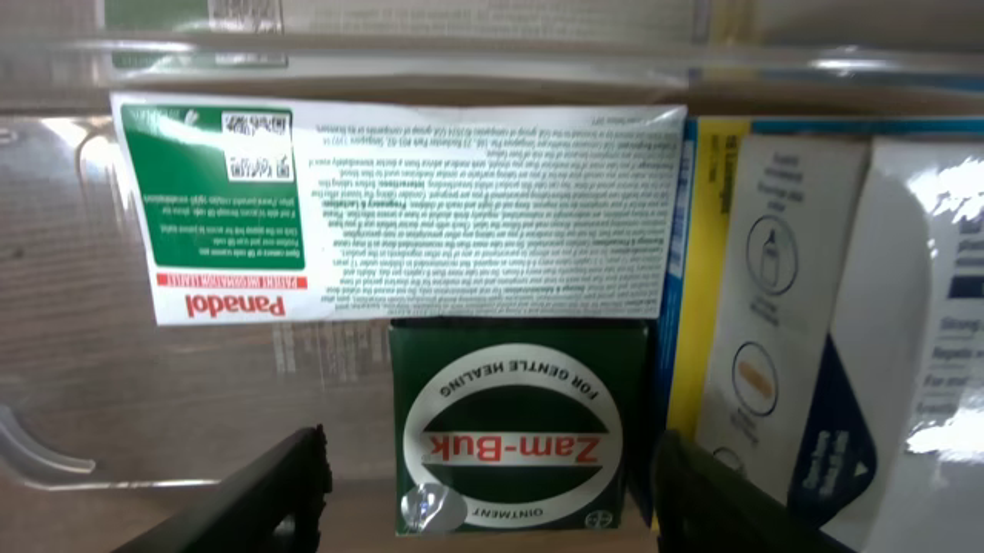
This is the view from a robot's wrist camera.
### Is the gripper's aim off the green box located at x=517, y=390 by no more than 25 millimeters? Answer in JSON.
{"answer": true}

